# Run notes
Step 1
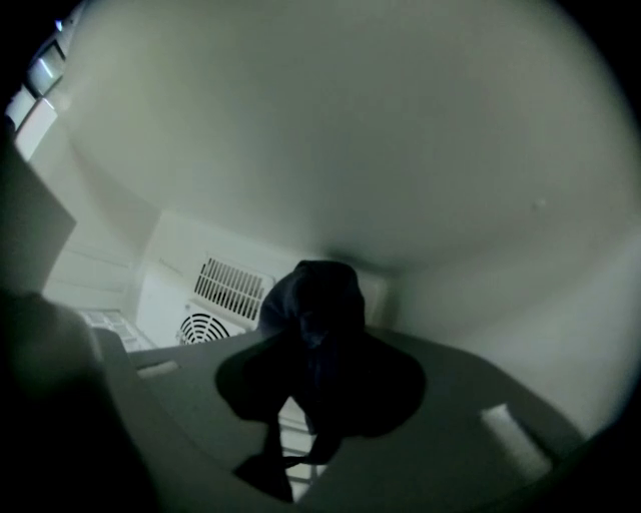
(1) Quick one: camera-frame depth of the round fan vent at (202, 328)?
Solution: around 0.129 m
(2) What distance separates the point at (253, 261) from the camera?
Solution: around 0.159 m
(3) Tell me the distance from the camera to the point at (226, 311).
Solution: around 0.143 m
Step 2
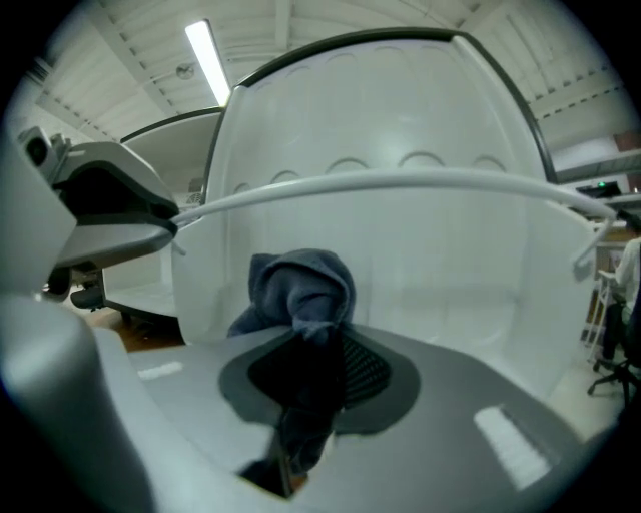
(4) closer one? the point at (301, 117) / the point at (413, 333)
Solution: the point at (413, 333)
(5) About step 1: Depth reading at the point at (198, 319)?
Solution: around 0.133 m
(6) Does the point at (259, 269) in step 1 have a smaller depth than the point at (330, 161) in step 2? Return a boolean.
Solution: false
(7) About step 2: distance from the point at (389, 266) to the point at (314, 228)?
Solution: around 0.065 m
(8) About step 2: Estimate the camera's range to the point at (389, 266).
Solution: around 0.106 m
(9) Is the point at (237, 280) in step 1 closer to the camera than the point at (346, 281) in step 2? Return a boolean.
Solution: false
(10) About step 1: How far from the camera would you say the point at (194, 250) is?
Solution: around 0.158 m
